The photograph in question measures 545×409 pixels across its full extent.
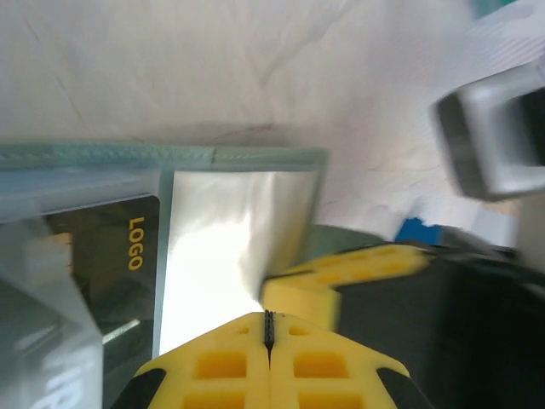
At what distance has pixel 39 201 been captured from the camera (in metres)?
0.07

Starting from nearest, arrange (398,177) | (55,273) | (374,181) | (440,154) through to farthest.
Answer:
(55,273)
(374,181)
(398,177)
(440,154)

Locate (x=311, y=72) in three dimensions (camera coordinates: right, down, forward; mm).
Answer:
(17, -54, 134)

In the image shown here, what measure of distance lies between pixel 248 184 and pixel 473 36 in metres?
0.23

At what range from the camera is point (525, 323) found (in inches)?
3.85

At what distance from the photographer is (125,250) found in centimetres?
8.8

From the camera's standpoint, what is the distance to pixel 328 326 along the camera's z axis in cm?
11.2

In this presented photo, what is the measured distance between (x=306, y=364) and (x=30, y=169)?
75mm

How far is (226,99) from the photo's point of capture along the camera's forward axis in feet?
0.36

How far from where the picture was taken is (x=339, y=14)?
133mm

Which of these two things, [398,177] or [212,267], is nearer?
[212,267]

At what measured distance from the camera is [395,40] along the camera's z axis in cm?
16.9

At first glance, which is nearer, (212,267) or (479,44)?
(212,267)

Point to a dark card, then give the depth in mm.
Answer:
(115, 251), 86 mm

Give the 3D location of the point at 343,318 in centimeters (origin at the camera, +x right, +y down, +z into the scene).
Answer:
(2.5, 3.7, 11.1)

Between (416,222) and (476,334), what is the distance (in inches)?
6.99

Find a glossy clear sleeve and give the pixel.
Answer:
(222, 233)

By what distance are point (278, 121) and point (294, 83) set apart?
0.02m

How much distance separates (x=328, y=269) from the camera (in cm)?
13.7
